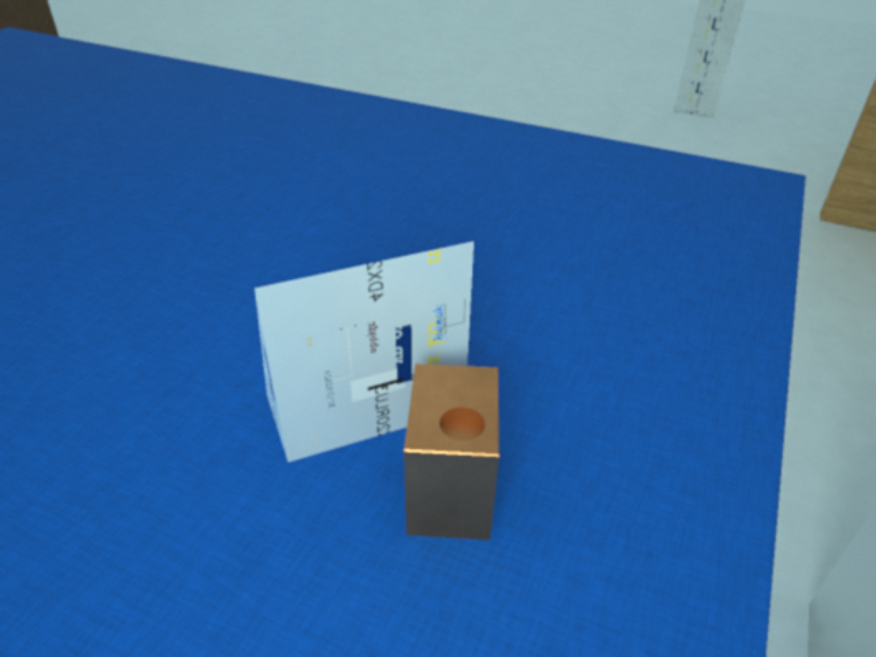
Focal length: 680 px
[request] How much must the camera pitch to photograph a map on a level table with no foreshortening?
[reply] 51°
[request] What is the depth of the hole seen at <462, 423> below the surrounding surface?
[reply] 0.8 cm
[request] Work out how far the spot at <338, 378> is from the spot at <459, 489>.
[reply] 9.9 cm
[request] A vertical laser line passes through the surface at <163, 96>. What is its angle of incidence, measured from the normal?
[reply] 0°
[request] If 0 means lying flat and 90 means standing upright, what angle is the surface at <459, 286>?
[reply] 90°
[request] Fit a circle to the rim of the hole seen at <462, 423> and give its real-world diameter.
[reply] 2.4 cm
